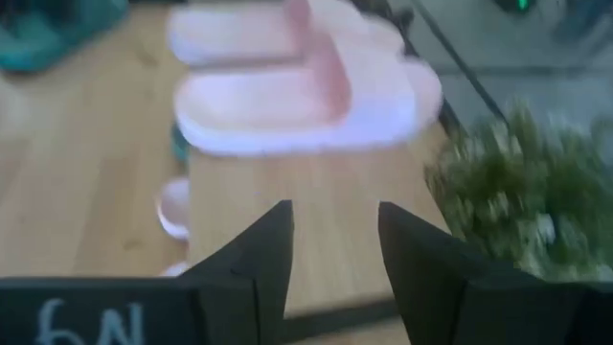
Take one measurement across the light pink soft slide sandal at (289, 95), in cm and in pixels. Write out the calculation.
Physical size ≈ 19.6 cm
Edges: (175, 104), (411, 87)
Size in pixels = sqrt((411 - 175)^2 + (104 - 87)^2) = 237 px
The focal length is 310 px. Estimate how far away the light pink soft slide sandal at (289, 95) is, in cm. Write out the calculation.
Depth = focal length * physical size / size in pixels = 310 * 19.6 / 237 = 25.6 cm
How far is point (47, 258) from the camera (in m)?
0.33
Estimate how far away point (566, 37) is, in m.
2.76
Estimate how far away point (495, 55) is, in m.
2.43
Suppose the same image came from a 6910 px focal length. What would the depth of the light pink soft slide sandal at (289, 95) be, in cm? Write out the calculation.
Depth = focal length * physical size / size in pixels = 6910 * 19.6 / 237 = 571.5 cm
